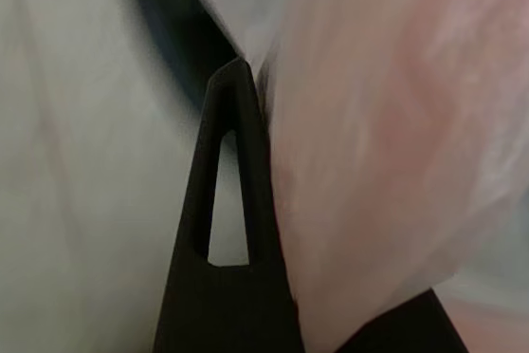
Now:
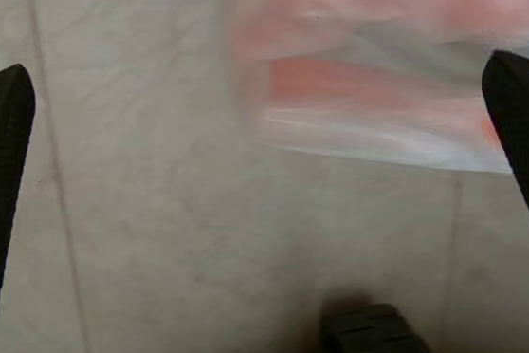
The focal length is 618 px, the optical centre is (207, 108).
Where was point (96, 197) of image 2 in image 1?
[83, 145]
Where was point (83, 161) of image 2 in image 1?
[70, 114]
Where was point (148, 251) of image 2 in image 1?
[131, 191]
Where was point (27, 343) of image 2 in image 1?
[30, 269]
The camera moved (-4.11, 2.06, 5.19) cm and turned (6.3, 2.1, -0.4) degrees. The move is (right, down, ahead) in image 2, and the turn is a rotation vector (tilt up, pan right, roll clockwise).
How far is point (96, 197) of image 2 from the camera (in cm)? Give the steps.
Match in image 1: (83, 145)
Lens distortion: small
Corrected for the turn = (83, 145) rotated by (-6.3, -2.1, 0.4) degrees = (57, 214)
Disparity in x = 57 - 96 = -39 px
Pixels from centre = 57 - 207 = -150 px
Depth = (focal length * move right - pixels from centre * move ahead) / disparity = (618 * (-4.11) - (-150) * 5.19) / (-39) = (-2539.98 - (-778.5)) / (-39) = -1761.48 / (-39) = 45.2 cm
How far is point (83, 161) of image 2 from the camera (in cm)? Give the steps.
Match in image 1: (70, 114)
Lens distortion: small
Corrected for the turn = (70, 114) rotated by (-6.3, -2.1, 0.4) degrees = (45, 182)
Disparity in x = 45 - 83 = -38 px
Pixels from centre = 45 - 207 = -162 px
Depth = (focal length * move right - pixels from centre * move ahead) / disparity = (618 * (-4.11) - (-162) * 5.19) / (-38) = (-2539.98 - (-840.78)) / (-38) = -1699.2 / (-38) = 44.7 cm
